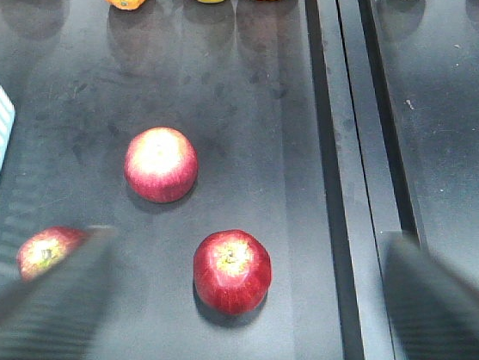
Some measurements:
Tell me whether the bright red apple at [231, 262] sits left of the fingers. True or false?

true

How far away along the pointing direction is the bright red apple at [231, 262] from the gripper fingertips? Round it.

21 cm in the pointing direction.

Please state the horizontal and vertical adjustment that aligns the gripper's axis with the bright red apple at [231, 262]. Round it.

Move 2 cm to the left and 15 cm down.

